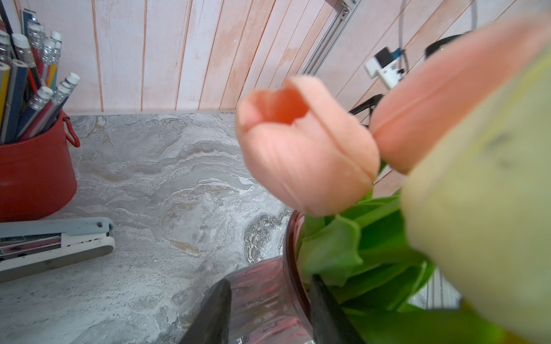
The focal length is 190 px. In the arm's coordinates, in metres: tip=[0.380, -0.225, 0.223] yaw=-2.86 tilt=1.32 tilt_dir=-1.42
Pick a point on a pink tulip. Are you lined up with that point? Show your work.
Pink tulip: at (444, 89)
Going straight down, the gripper lands at: (270, 285)
Error right in the image ≈ 0.001 m
Error up in the image ≈ 0.015 m
Image right, in the arm's axes = (cos(yaw), sin(yaw)) = (cos(-2.86), sin(-2.86)) = (-0.961, -0.278)
Image up, in the arm's axes = (-sin(yaw), cos(yaw)) = (0.278, -0.961)
Move = error right * image right + error up * image up = 0.001 * (-0.961, -0.278) + 0.015 * (0.278, -0.961) = (0.003, -0.015) m
Target = tip + move = (0.380, -0.225) + (0.003, -0.015) = (0.383, -0.240) m
Distance to move = sqrt(0.003^2 + (-0.015)^2) = 0.015 m
Lined up (within 0.02 m)? 0.015 < 0.02, so yes
